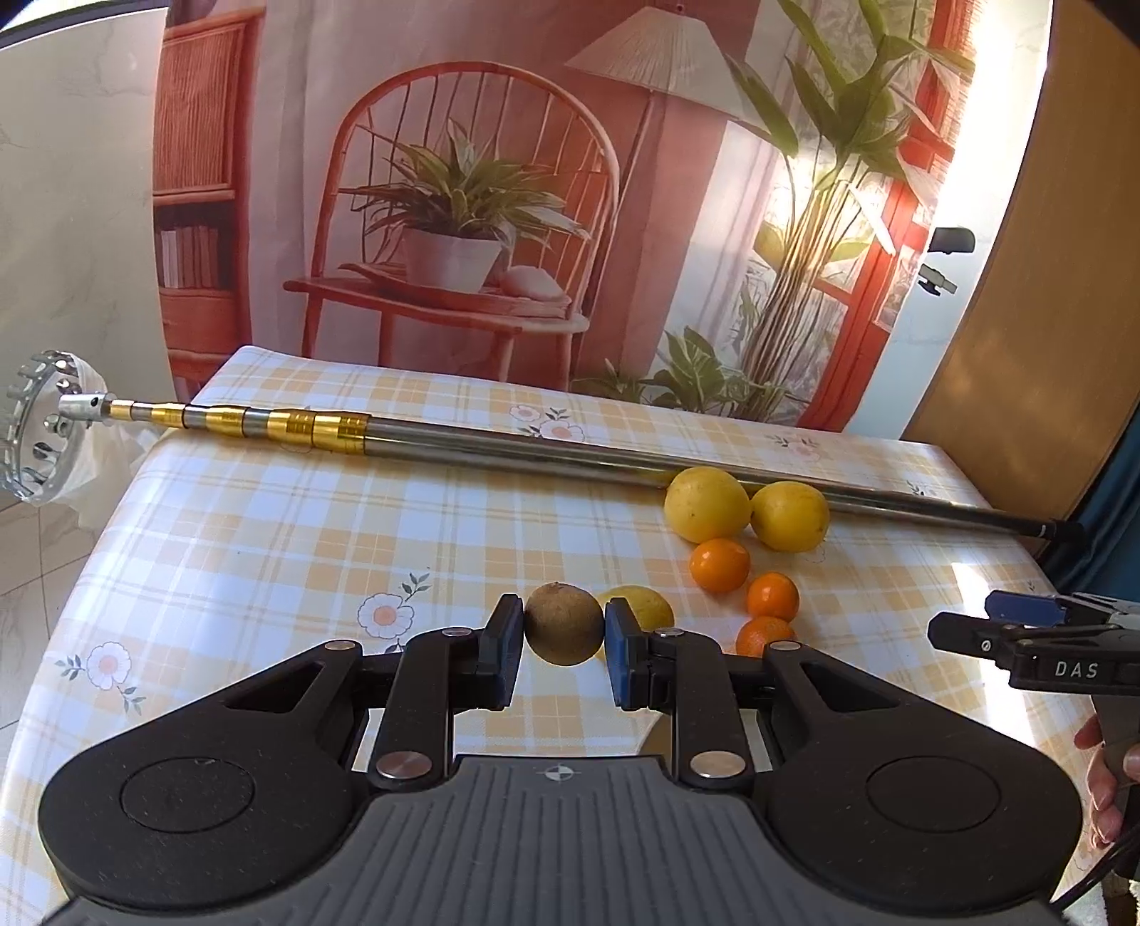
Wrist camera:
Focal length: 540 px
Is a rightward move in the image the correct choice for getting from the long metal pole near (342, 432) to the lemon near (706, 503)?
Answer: yes
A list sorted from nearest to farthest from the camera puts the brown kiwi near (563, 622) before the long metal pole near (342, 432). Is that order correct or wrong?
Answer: correct
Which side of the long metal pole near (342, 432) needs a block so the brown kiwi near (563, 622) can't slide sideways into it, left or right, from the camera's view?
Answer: right
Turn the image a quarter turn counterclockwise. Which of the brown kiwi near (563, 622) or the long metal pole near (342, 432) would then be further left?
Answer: the long metal pole
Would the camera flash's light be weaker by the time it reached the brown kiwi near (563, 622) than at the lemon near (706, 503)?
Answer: no
